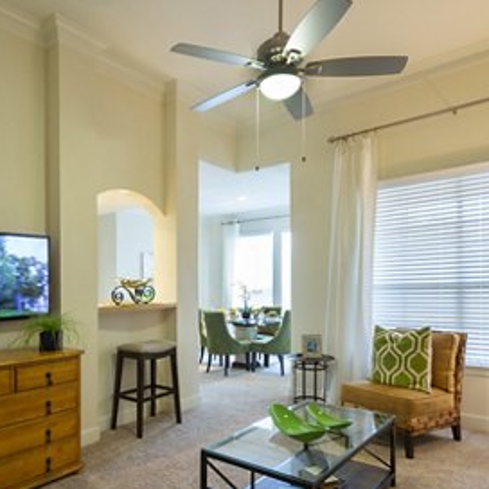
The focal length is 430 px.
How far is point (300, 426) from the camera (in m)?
2.22
